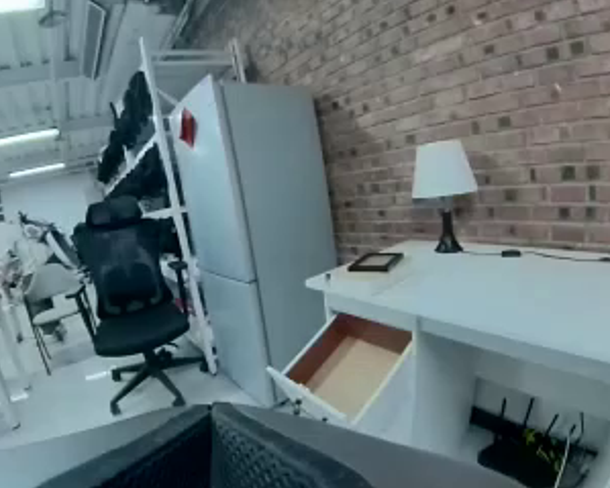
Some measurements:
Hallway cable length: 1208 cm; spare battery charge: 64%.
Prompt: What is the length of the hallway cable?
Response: 1208 cm

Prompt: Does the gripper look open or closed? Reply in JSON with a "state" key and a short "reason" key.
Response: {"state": "appears closed", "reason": "the dark pieces at the bottom edge meet with no visible gap"}

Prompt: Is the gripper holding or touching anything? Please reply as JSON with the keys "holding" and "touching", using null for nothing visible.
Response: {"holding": null, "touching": null}

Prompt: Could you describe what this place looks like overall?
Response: It is an indoor workspace with a brick wall, a tall pale fridge and a white desk with an open, empty-looking drawer. A lamp with a white shade and a dark frame sit on the desk. To the left are a black office chair, shelving with dark items, and some clutter under ceiling lights.

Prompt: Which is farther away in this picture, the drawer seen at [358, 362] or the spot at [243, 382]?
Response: Ranking the drawer seen at [358, 362] and the spot at [243, 382] by depth, the farther comes out as the spot at [243, 382].

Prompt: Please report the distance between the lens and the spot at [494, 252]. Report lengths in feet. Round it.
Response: The range from the camera to the spot at [494, 252] is 3 ft.

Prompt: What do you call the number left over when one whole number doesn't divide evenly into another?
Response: The remainder

